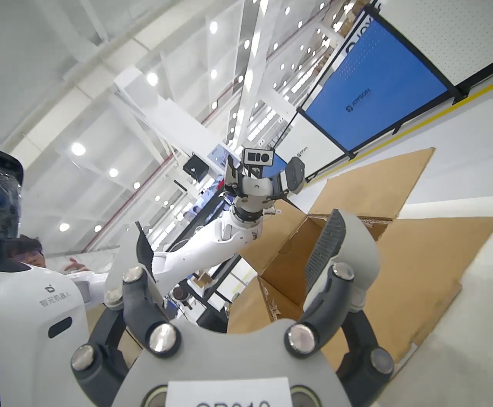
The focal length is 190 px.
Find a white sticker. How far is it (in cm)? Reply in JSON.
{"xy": [227, 393], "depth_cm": 5.1}
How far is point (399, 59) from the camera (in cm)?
160.7
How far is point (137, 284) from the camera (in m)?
0.08
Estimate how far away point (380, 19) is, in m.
1.48
